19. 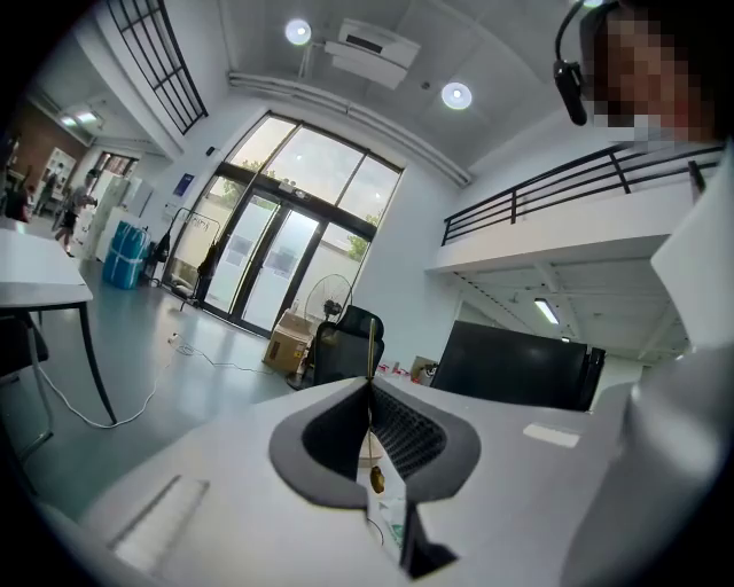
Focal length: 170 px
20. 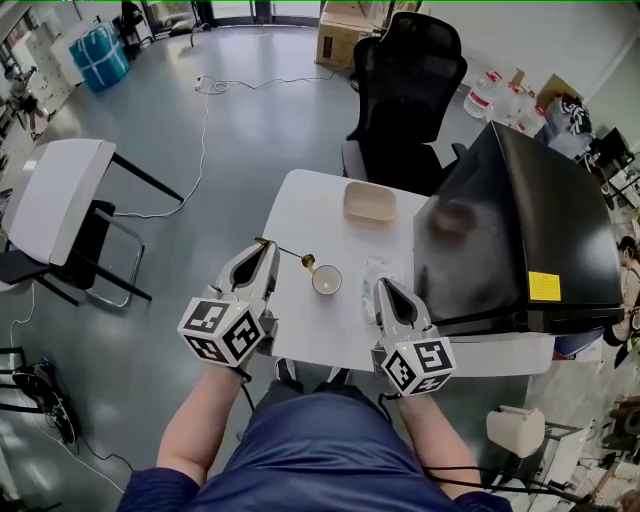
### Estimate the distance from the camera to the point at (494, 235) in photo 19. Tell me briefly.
About 2.02 meters.

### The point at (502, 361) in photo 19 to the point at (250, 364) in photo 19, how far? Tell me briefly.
2.39 meters

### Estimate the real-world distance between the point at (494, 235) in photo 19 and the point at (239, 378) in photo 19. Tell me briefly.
Estimated: 3.55 meters.

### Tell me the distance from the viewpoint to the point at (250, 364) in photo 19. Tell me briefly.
That's 1.80 meters.

